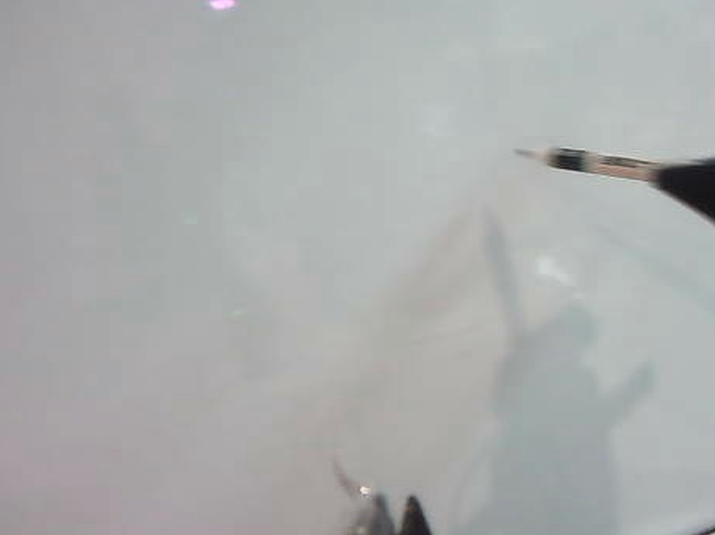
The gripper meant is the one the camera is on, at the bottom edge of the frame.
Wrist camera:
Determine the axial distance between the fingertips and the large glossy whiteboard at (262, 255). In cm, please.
37.4 centimetres
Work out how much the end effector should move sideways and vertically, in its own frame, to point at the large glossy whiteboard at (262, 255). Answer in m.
left: 0.137 metres; down: 0.179 metres
